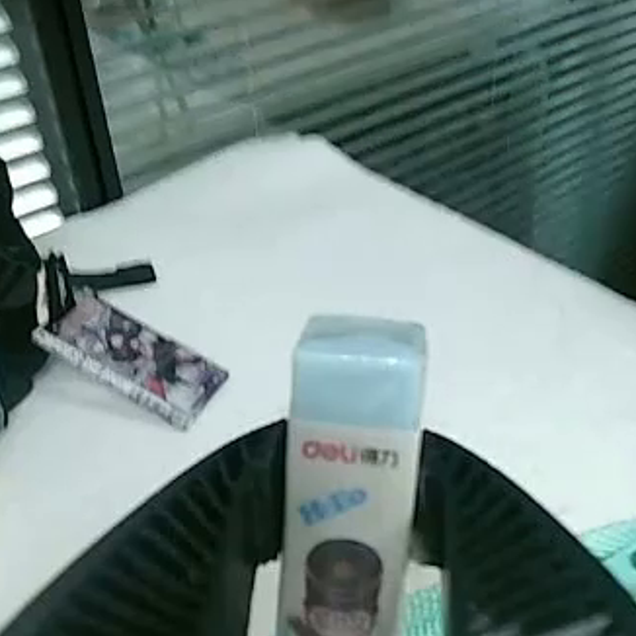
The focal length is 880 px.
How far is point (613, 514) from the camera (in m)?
0.465
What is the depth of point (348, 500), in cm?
12.7
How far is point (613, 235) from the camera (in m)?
1.240
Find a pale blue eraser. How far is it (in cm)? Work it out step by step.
Pixel: (352, 459)
Opposite edges: (284, 542), (407, 551)
Size in pixels = √((407 − 284)² + (551 − 542)²) = 123 px
Physical size ≈ 1.8 cm
Depth = focal length × physical size ÷ size in pixels = 880 × 1.8 ÷ 123 = 12.9 cm
